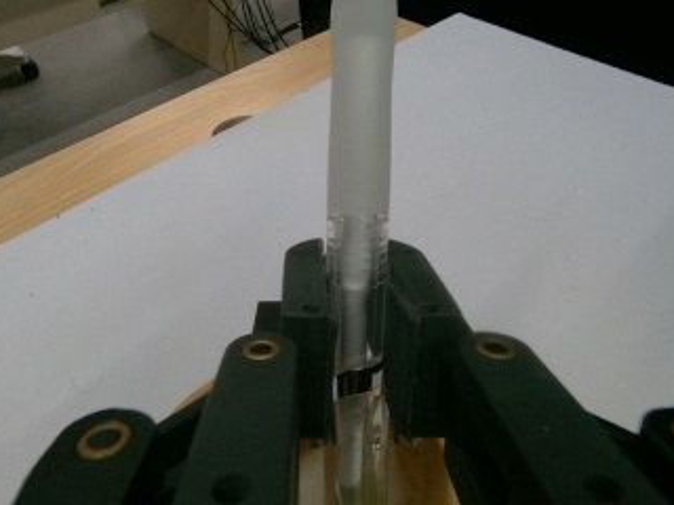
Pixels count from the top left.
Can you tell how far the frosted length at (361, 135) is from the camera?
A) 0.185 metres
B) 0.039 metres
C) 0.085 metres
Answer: C) 0.085 metres
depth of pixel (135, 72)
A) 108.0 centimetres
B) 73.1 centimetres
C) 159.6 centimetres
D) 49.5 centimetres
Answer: C) 159.6 centimetres
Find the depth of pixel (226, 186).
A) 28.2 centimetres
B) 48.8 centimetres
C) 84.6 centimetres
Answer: A) 28.2 centimetres
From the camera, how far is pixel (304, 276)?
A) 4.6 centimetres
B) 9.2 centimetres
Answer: B) 9.2 centimetres
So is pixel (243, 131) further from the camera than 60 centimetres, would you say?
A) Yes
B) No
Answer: B) No
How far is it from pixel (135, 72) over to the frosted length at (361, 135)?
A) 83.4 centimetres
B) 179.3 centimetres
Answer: B) 179.3 centimetres
